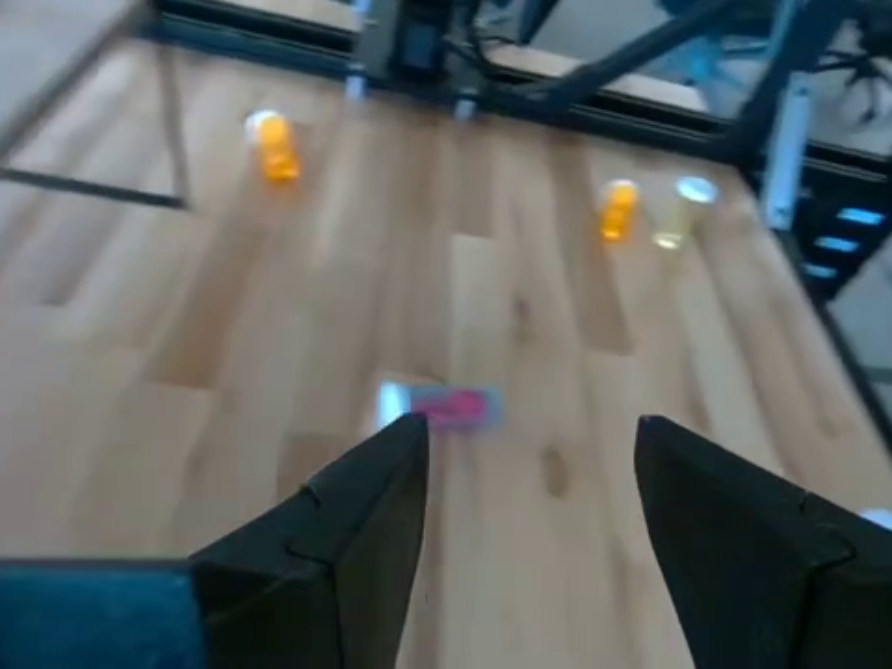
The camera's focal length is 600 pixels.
Taking leftward in the camera view as positive, is the sideways position of the white cap located at x=697, y=188 minus that of the gripper positive or negative?
negative

Seen from the camera, to align the gripper with the white cap located at x=697, y=188, should I move the white cap located at x=697, y=188 right or left?
left

If this photo were printed and then turned round through a half circle, which side would the yellow bottle located at x=619, y=207 be on, left or right?
left

